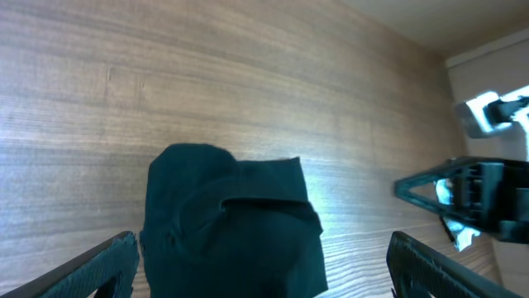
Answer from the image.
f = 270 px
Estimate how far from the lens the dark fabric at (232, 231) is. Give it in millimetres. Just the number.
311
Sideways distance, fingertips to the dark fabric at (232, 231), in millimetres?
left by 37
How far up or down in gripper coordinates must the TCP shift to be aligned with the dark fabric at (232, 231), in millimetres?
down by 149
